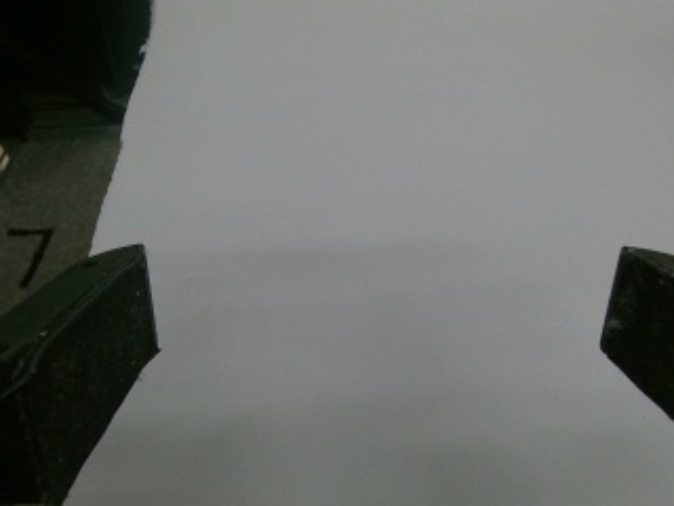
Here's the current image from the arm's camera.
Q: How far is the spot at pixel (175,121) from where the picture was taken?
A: Approximately 0.233 meters.
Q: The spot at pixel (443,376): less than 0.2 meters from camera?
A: Yes
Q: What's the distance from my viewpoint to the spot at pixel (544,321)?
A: Close to 0.169 meters.
